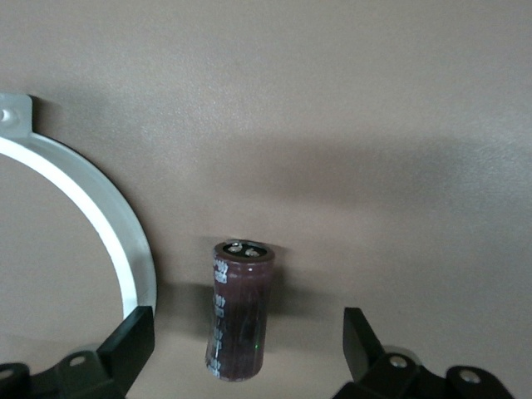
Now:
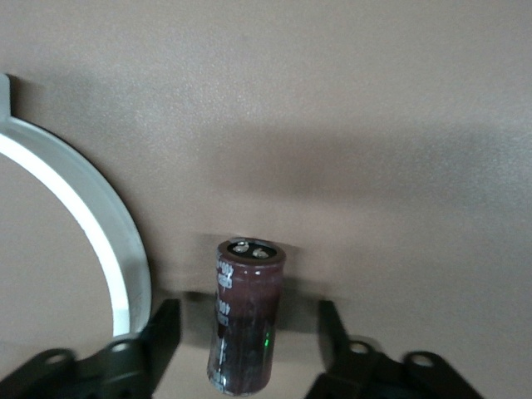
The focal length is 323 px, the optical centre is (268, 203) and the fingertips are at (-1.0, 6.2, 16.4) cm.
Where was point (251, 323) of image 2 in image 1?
[244, 315]
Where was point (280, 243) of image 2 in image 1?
[270, 244]
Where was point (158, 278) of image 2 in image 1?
[163, 276]
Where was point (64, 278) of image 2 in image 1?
[76, 277]
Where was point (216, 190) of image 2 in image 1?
[213, 197]
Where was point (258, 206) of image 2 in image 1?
[251, 211]
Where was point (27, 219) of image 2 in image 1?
[43, 224]
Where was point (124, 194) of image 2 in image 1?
[132, 201]
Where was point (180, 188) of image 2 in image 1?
[181, 195]
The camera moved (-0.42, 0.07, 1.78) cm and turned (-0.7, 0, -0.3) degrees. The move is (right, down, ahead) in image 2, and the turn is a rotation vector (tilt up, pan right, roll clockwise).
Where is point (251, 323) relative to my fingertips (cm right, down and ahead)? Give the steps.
Match in image 1: (244, 315)
Lens distortion: small
Without the rotation = (244, 315) rotated by (0.7, 0, 0.3) degrees = (244, 310)
Disparity in y = 310 - 323 = -13 px
Pixels from centre = 310 - 203 = 107 px
Depth = (focal length × move down - pixels from centre × move ahead) / disparity = (323 × 0.07 - 107 × 1.78) / (-13) = (22.61 - 190.46) / (-13) = -167.85 / (-13) = 12.9 cm
Right of the camera = (x - centre x) × depth / focal length = (251 - 268) × 12.9 / 323 = -0.7 cm
Down from the camera = (y - centre y) × depth / focal length = (323 - 203) × 12.9 / 323 = 4.8 cm
From the fingertips = (right, down, depth) - fingertips = (-0.7, 4.8, 12.9) - (-1.0, 6.2, 16.4) = (0.3, -1.4, -3.5) cm
Between the fingers? maybe
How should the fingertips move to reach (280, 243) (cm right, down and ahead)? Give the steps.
Match in image 1: (270, 244)
Lens distortion: small
Without the rotation = (270, 244) rotated by (0.7, 0, 0.3) degrees = (270, 240)
Disparity in x = 270 - 280 = -10 px
Pixels from centre = 270 - 268 = 2 px
Depth = (focal length × move right - pixels from centre × move ahead) / disparity = (323 × (-0.42) - 2 × 1.78) / (-10) = (-135.66 - 3.56) / (-10) = -139.22 / (-10) = 13.9 cm
Right of the camera = (x - centre x) × depth / focal length = (280 - 268) × 13.9 / 323 = 0.5 cm
Down from the camera = (y - centre y) × depth / focal length = (243 - 203) × 13.9 / 323 = 1.7 cm
From the fingertips = (right, down, depth) - fingertips = (0.5, 1.7, 13.9) - (-1.0, 6.2, 16.4) = (1.5, -4.5, -2.5) cm
Between the fingers? no
